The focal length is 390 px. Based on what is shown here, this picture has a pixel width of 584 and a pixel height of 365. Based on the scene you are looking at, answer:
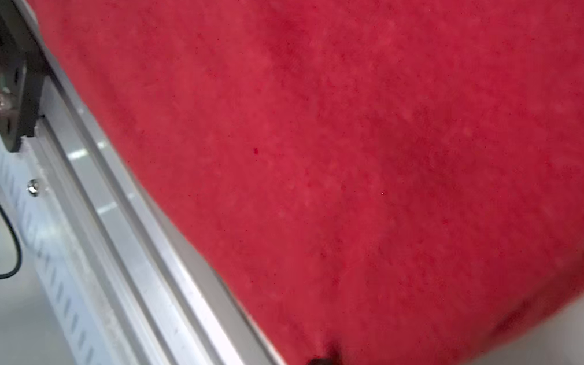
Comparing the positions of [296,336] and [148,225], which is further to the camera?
[148,225]

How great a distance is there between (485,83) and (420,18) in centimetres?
1.7

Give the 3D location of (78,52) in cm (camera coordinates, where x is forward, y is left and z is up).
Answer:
(17.5, 8.5, 5.0)

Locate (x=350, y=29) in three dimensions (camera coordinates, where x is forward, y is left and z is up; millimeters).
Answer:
(82, -13, 31)

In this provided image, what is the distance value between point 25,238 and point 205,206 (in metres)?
0.227

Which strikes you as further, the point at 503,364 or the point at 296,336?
the point at 296,336

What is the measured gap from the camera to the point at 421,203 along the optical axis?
0.077 m

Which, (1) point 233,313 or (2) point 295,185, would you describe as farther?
(1) point 233,313

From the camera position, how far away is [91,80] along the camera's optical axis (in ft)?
0.561

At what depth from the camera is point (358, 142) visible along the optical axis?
0.277 feet

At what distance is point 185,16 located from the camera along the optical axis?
12.2cm

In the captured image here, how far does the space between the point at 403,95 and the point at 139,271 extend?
16.5cm

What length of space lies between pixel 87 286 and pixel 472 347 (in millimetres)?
219

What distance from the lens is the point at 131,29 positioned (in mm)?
146

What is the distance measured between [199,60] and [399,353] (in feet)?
0.304

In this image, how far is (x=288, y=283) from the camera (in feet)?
0.361

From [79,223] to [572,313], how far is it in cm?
23.8

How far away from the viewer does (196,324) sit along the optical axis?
0.571 ft

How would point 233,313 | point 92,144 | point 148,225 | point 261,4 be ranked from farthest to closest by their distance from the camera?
1. point 92,144
2. point 148,225
3. point 233,313
4. point 261,4

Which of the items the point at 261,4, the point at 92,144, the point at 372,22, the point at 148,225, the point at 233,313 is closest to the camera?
the point at 372,22

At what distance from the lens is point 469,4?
63 millimetres

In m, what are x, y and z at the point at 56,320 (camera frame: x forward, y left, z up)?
(0.279, 0.142, -0.079)

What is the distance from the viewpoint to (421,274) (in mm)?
82
